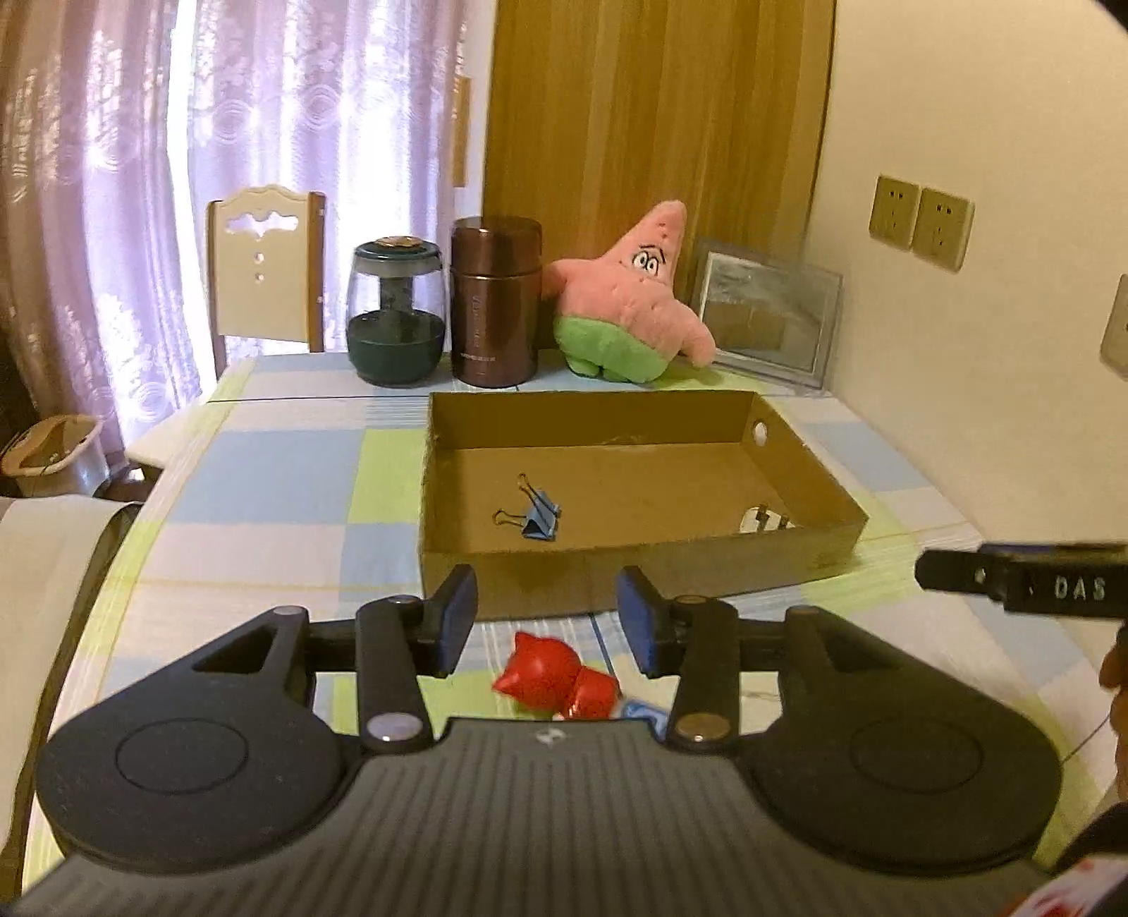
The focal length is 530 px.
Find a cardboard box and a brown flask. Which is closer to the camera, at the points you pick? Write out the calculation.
Cardboard box: at (656, 479), depth ≈ 49.1 cm
Brown flask: at (495, 252), depth ≈ 55.3 cm
Comparison: 49.1 < 55.3
Closer: cardboard box
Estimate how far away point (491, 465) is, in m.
0.489
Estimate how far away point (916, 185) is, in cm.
48.3
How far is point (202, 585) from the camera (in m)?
0.320
